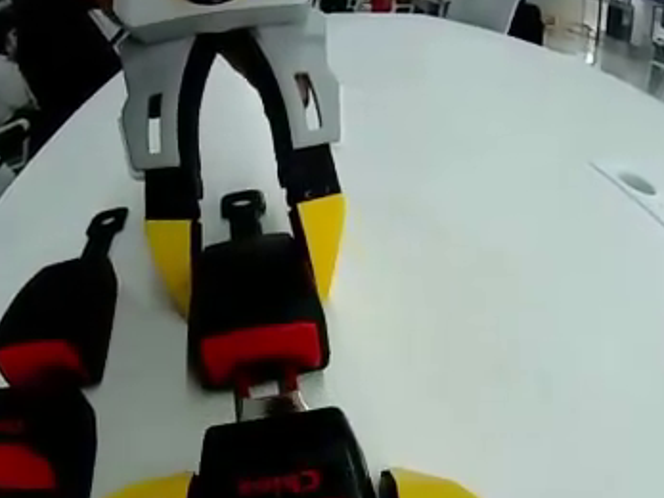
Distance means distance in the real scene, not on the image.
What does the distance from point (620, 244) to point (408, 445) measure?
220mm

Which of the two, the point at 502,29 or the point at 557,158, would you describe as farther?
the point at 502,29

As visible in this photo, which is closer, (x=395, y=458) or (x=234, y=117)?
(x=395, y=458)

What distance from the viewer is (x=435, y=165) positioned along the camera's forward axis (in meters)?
0.311

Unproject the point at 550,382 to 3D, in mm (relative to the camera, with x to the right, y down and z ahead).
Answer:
(97, 53, 151)

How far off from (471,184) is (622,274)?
128 mm

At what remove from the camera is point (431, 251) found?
0.222m

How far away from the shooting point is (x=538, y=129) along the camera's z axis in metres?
0.403

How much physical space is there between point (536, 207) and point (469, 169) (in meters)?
0.066

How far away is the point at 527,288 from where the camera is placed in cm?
19.8

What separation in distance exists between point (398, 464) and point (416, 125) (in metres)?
0.329

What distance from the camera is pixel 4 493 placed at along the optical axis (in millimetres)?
87

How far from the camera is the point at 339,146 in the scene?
33.8cm

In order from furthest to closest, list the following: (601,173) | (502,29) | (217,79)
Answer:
(502,29), (217,79), (601,173)

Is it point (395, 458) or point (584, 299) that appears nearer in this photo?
point (395, 458)

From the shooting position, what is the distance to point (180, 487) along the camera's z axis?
0.285 ft

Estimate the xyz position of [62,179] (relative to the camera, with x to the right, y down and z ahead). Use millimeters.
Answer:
(-261, -78, 332)

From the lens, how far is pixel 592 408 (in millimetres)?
138

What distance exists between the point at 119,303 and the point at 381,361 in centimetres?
13.6

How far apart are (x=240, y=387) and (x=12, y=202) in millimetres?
339

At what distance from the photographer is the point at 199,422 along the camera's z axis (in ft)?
0.449

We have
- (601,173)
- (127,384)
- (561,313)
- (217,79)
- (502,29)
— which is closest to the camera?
(127,384)

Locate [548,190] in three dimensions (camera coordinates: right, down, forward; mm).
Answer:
(172, -50, 287)
